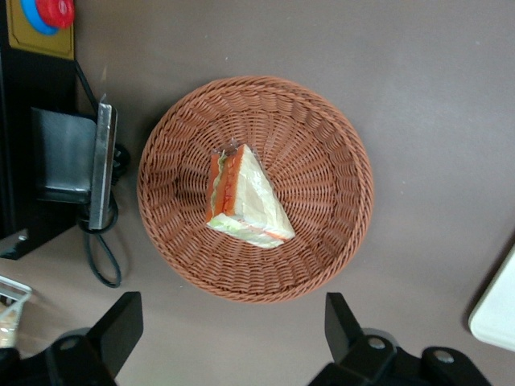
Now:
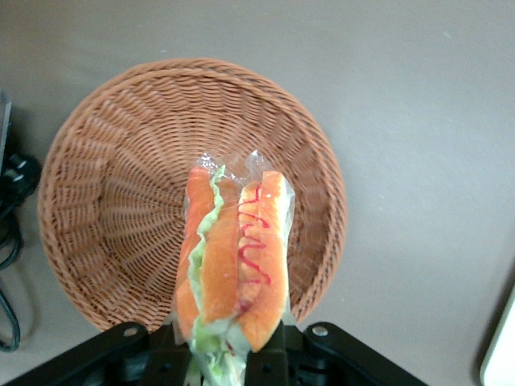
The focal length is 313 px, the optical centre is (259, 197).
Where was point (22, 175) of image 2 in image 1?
[119, 162]
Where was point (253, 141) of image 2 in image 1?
[300, 137]
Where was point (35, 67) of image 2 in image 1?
[123, 72]
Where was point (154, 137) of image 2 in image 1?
[219, 131]
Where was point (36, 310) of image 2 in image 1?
[130, 259]
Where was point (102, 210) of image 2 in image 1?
[179, 188]
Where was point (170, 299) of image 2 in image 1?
[230, 256]
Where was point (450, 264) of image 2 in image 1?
[455, 238]
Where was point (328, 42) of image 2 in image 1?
[369, 50]
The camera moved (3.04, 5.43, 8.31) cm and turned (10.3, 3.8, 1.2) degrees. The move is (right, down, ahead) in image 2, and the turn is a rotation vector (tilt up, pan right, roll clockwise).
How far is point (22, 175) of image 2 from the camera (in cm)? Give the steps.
Same point in image 1: (119, 162)
Lens distortion: small
With the camera's turn undone = (119, 162) rotated by (-10.3, -3.8, -1.2) degrees = (94, 221)
Parallax in x = 94 - 22 = 72 px
Pixels from centre = 94 - 259 = -165 px
Depth = (focal length * move right - pixels from centre * move ahead) / parallax = (313 * 3.04 - (-165) * 8.31) / 72 = (951.52 - (-1371.15)) / 72 = 2322.67 / 72 = 32.3 cm
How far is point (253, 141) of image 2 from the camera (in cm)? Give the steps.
Same point in image 1: (300, 137)
Lens distortion: small
With the camera's turn undone = (300, 137) rotated by (-10.3, -3.8, -1.2) degrees = (278, 194)
Parallax in y = 194 - 141 = 53 px
Pixels from centre = 194 - 197 = -3 px
Depth = (focal length * move down - pixels from centre * move ahead) / parallax = (313 * 5.43 - (-3) * 8.31) / 53 = (1699.59 - (-24.93)) / 53 = 1724.52 / 53 = 32.5 cm
